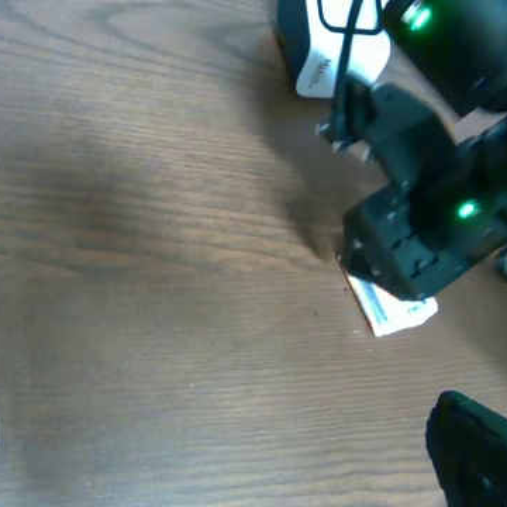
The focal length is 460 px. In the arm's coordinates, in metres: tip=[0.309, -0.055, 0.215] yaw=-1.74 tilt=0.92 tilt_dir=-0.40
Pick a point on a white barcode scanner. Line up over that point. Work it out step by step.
White barcode scanner: at (311, 20)
Where the gripper would land: (104, 446)
Error right in the picture ≈ 0.133 m
Error up in the picture ≈ 0.343 m
Picture right, in the arm's axes = (cos(yaw), sin(yaw)) = (cos(-1.74), sin(-1.74)) = (-0.168, -0.986)
Picture up, in the arm's axes = (-sin(yaw), cos(yaw)) = (0.986, -0.168)
Move = error right × picture right + error up × picture up = 0.133 × (-0.168, -0.986) + 0.343 × (0.986, -0.168) = (0.316, -0.189) m
Target = tip + move = (0.309, -0.055) + (0.316, -0.189) = (0.625, -0.244) m
Distance to move = √(0.316² + (-0.189)²) = 0.368 m
Lined up already (within 0.02 m)? 0.368 ≥ 0.02, so no
